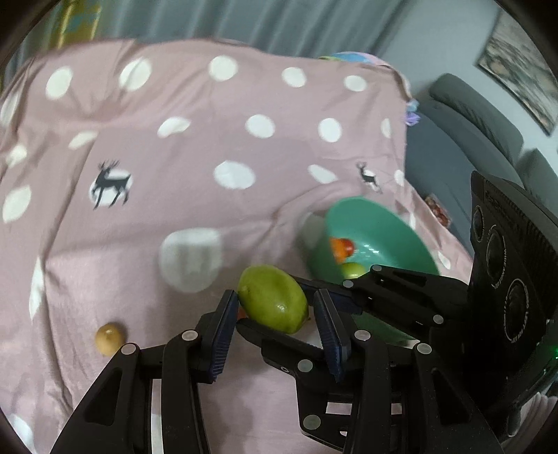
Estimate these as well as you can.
Query: What's the depth of the surface at (322, 313) in this frame? Tell me briefly.
Result: 9.6 centimeters or so.
Query: Give me the depth of the surface at (339, 223). Tell me briefly.
Result: I'd say 29.5 centimeters.
Query: Guess how far the surface at (145, 133) is from the lens. Tell me briefly.
Result: Approximately 32.1 centimeters.
Query: Between the surface at (145, 133) and the surface at (262, 144), what's the distance? Tell me briefly.
Result: Around 24.5 centimeters.
